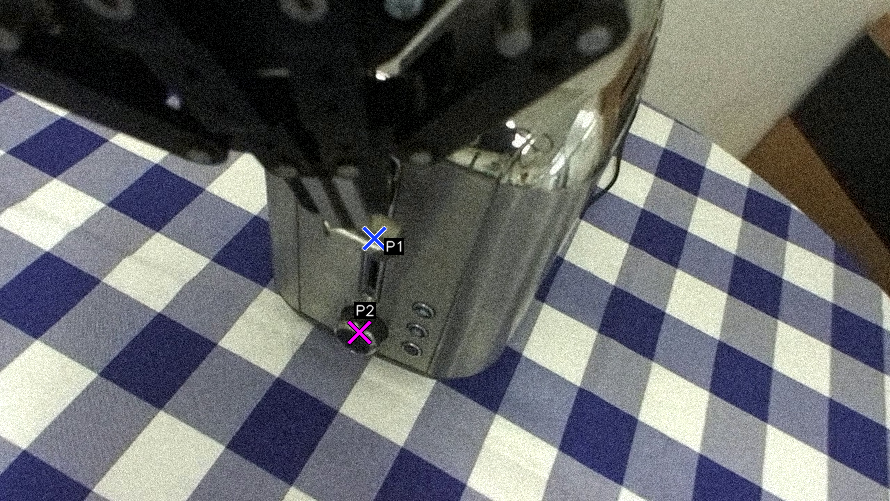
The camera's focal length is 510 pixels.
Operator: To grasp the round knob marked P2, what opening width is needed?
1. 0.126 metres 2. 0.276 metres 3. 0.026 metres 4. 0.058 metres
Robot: 3.
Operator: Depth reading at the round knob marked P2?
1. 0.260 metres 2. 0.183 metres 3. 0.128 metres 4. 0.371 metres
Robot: 1.
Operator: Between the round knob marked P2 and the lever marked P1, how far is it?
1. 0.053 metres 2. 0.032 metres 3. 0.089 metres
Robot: 3.
